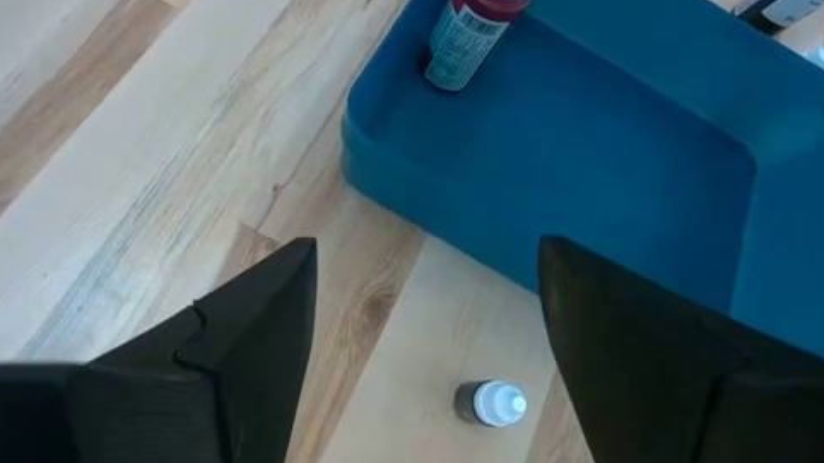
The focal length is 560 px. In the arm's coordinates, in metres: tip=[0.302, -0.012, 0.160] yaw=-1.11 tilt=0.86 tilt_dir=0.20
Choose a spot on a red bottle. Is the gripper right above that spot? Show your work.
Red bottle: at (481, 0)
Going straight down, the gripper lands at: (304, 368)
Offset right in the picture ≈ 0.058 m
Offset up in the picture ≈ 0.151 m
Picture right, in the arm's axes = (cos(yaw), sin(yaw)) = (cos(-1.11), sin(-1.11)) = (0.445, -0.896)
Picture up, in the arm's axes = (-sin(yaw), cos(yaw)) = (0.896, 0.445)
Move = offset right * picture right + offset up * picture up = 0.058 * (0.445, -0.896) + 0.151 * (0.896, 0.445) = (0.161, 0.015) m
New position = tip + move = (0.302, -0.012) + (0.161, 0.015) = (0.463, 0.003) m
Distance to move = sqrt(0.161^2 + 0.015^2) = 0.162 m
Lined up (within 0.02 m)? 0.162 >= 0.02, so no
